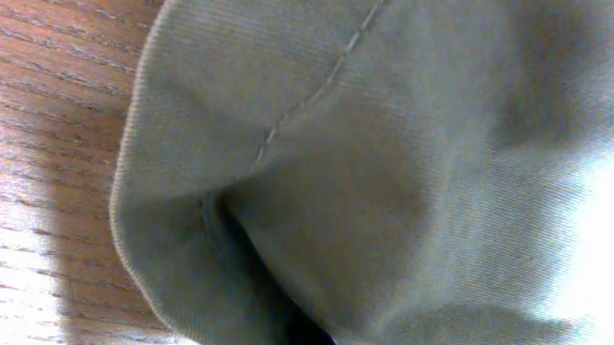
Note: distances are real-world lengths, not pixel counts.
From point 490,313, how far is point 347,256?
0.048 m

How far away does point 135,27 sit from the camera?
74 millimetres

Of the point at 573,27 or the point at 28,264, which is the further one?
the point at 573,27

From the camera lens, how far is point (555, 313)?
0.396ft

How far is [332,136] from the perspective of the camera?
3.76 inches

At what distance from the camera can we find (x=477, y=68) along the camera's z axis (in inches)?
3.96

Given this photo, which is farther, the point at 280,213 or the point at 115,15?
the point at 280,213

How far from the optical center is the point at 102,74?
75mm

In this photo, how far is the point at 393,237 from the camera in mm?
103

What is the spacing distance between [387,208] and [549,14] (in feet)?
0.199

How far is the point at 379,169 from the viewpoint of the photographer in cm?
9.9

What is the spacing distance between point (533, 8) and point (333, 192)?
6.5 centimetres

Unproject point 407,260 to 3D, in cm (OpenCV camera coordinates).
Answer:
(2.6, 2.3, 10.4)

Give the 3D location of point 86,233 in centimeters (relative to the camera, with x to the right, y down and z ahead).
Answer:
(-4.6, 1.3, 8.0)

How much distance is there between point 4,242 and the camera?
0.250 feet

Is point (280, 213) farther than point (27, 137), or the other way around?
point (280, 213)

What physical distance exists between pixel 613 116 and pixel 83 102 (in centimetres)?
12.8
